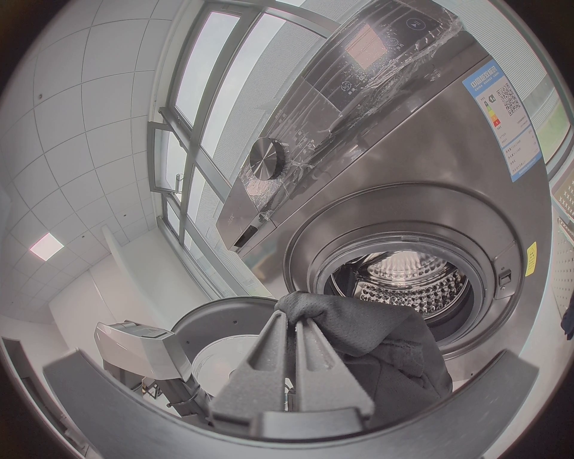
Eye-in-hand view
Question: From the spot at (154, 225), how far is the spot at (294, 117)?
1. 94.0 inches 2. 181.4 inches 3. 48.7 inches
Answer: 2

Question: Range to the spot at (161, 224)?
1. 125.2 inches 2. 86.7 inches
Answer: 1

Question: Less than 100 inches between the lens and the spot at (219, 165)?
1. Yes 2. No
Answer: 1

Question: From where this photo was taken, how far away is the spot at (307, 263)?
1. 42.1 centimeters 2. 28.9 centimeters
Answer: 2

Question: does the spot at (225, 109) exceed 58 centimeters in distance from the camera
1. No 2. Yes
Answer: 2

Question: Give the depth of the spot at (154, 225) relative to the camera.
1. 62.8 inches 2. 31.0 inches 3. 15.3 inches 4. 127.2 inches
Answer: 4

